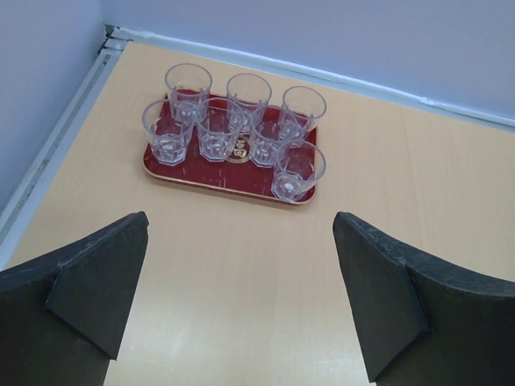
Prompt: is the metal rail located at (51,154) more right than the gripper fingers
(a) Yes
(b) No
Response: (b) No

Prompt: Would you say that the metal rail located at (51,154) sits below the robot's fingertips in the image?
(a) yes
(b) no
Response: (b) no

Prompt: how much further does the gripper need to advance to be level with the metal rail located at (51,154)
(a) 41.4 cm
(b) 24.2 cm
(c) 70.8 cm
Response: (b) 24.2 cm

